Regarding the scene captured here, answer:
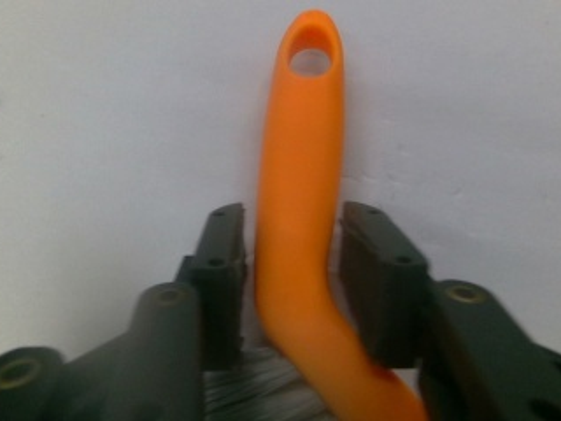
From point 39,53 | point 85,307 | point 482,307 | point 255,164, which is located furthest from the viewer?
point 39,53

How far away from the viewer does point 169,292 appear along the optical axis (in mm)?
67

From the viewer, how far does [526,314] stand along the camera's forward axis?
10.8cm

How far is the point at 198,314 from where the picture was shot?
6.2 cm

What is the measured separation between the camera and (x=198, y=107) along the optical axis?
0.14m

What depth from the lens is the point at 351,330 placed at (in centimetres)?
8.4

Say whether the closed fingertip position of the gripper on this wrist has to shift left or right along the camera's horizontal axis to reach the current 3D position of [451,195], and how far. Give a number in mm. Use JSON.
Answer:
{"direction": "right", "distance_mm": 51}

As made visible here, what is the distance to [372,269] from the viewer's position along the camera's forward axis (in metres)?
0.07

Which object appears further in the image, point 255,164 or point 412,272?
point 255,164

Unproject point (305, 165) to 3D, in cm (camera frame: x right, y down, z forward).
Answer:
(0.6, -1.1, 9.2)

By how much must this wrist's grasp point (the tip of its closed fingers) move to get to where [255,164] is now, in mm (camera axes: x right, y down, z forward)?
(-11, -22, 15)

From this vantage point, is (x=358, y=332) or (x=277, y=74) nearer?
(x=358, y=332)

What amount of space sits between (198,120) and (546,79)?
129mm

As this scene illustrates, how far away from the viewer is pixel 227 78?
0.14 m

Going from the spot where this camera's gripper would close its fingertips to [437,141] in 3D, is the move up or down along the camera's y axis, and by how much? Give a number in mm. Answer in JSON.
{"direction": "up", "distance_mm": 30}

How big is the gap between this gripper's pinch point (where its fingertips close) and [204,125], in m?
0.05

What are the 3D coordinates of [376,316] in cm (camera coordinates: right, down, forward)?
(1.8, 2.0, 7.5)

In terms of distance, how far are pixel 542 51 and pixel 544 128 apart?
0.04 meters

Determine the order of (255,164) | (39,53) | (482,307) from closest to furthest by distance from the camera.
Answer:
1. (482,307)
2. (255,164)
3. (39,53)

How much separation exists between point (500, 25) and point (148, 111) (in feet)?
0.47

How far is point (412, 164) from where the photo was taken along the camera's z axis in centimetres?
12.9

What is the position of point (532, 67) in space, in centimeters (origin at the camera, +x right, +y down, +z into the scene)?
(9.5, -5.4, 14.8)

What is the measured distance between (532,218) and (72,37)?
0.597ft

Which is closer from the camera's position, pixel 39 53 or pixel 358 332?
pixel 358 332

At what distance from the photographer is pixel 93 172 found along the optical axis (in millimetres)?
125

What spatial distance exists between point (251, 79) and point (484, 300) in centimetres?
11.0

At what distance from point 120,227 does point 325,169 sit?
67 mm
